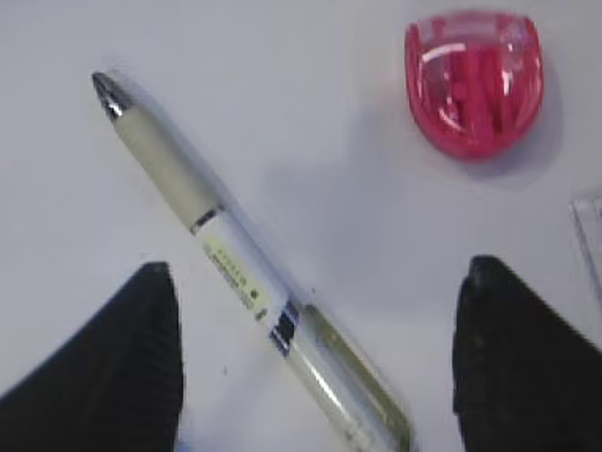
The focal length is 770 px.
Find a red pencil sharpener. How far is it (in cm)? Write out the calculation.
Pixel: (476, 73)
Edge pixels: (474, 11), (474, 158)
Size in pixels = 158 - 11 = 147 px
True size: about 4.2 cm
Distance from the camera = focal length * true size / size in pixels = 770 * 4.2 / 147 = 22.0 cm
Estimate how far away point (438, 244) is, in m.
0.222
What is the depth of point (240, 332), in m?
0.219
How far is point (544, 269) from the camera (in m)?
0.219
